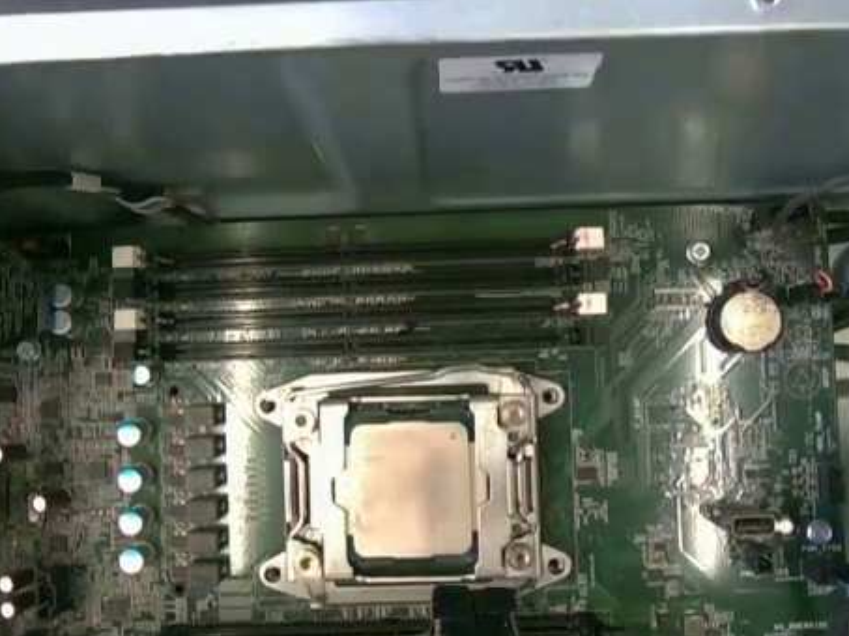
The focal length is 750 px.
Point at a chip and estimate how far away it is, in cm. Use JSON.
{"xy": [416, 489], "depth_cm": 23.9}
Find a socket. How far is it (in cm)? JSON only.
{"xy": [309, 505], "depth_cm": 24.3}
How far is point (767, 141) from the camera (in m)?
0.189
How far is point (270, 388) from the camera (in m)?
0.250
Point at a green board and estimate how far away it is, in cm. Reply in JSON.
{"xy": [674, 442], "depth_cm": 24.7}
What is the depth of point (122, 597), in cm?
24.7
